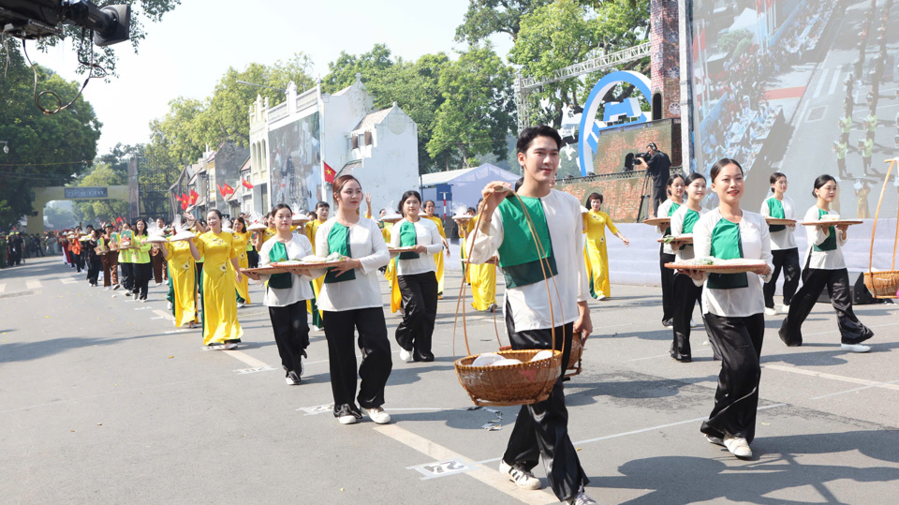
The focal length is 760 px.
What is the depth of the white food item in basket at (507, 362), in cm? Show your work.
Edge pixels: (491, 363), (522, 361)
Real size ≈ 14.8 cm
Apparent size = √((522 - 491)² + (363 - 361)²) = 31 px
Depth = focal length · real size / apparent size = 760 · 14.8 / 31 = 362.8 cm
